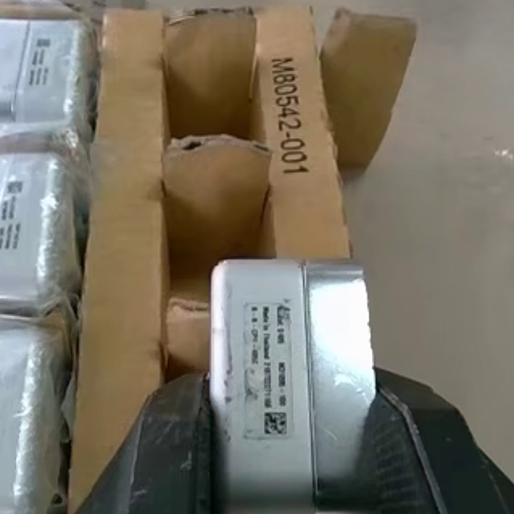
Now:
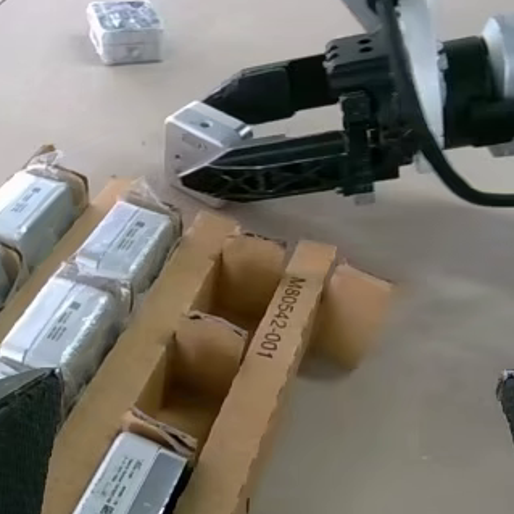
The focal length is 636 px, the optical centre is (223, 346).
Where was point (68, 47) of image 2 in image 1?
out of view
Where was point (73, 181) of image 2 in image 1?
out of view
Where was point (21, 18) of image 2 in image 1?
out of view
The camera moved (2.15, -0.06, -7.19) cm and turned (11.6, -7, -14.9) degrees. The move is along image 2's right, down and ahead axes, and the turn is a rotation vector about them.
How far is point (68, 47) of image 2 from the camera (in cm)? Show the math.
In image 1: out of view, so can't triangulate
Depth by eye ≈ 39.0 cm
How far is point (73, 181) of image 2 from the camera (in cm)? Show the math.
In image 1: out of view, so can't triangulate
Depth by eye ≈ 25.8 cm
